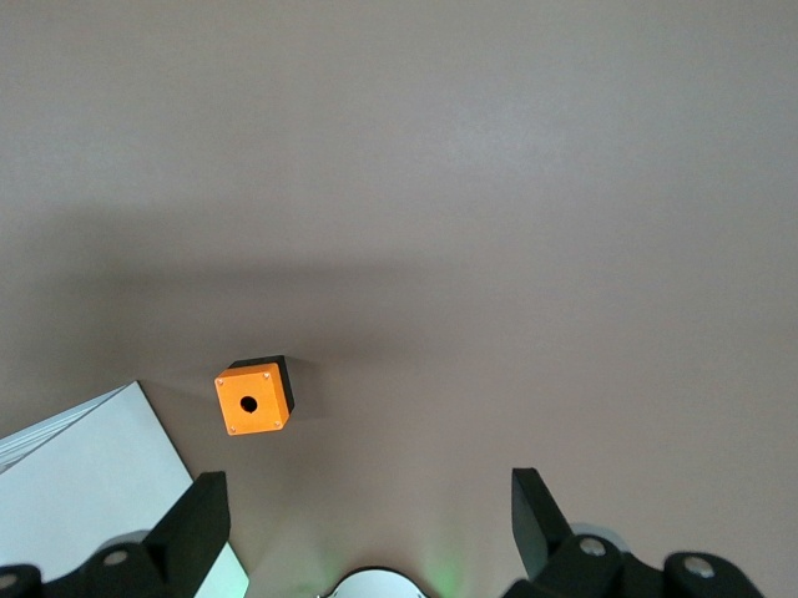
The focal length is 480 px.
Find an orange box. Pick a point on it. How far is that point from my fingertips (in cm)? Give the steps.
Where the fingertips would meet: pixel (370, 476), depth ≈ 16.4 cm
Orange box: pixel (253, 389), depth ≈ 59.1 cm
Forward = object depth - fingertip depth = 59.1 - 16.4 = 42.7 cm
Right of the fingertips ≈ -17.1 cm
Down from the fingertips ≈ 4.9 cm
Total distance = √(forward² + right² + down²) = √(42.7² + (-17.1)² + 4.9²) = 46.3 cm
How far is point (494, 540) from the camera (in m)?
0.698
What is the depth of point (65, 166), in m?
0.601
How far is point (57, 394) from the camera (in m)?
0.673
